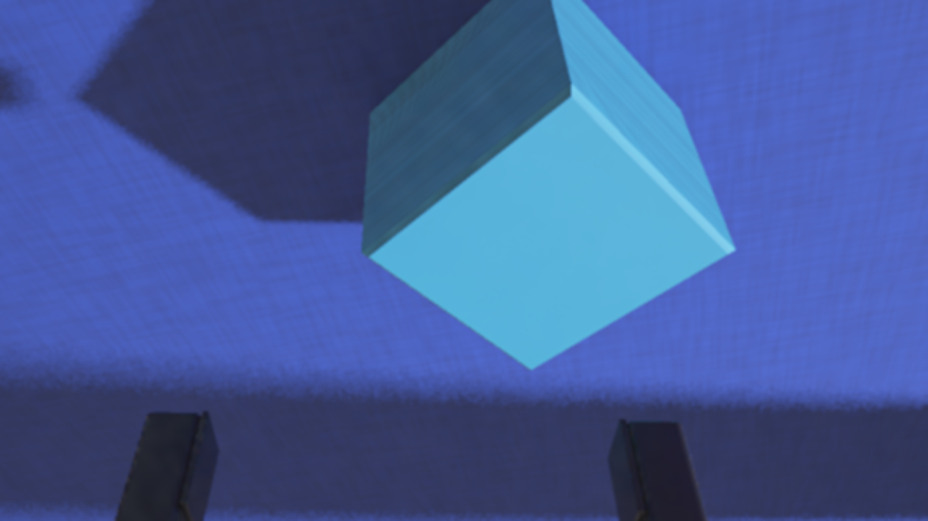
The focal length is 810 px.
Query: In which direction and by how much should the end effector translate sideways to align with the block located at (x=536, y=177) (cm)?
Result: 1.9 cm right
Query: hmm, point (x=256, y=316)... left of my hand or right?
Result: Left
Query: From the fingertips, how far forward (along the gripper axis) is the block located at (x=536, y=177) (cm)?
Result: 3.7 cm
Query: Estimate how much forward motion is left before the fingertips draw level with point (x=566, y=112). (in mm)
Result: 37 mm
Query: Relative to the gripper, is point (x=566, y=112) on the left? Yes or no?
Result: No
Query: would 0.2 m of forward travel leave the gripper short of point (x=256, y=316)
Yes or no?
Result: No
